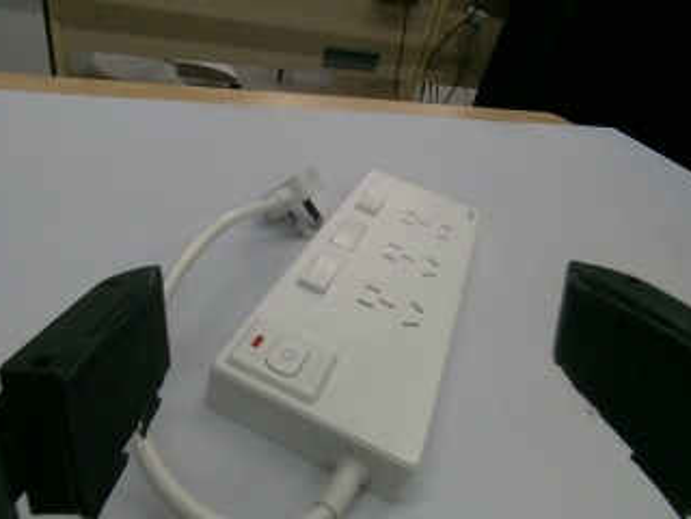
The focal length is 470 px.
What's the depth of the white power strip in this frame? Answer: 7.5 inches
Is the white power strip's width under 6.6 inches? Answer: yes
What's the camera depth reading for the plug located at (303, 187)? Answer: 11.1 inches
